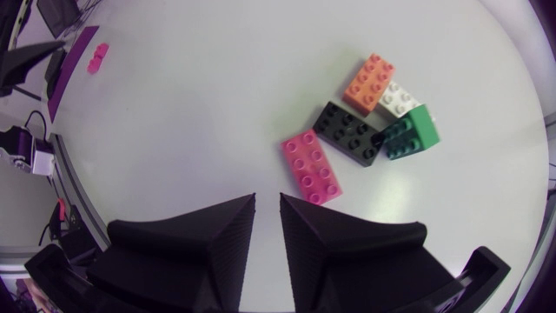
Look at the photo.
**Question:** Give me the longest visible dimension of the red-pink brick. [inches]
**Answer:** Approximately 2.4 inches

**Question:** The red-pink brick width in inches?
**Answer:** Approximately 1.3 inches

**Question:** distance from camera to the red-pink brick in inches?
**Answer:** Approximately 6.5 inches

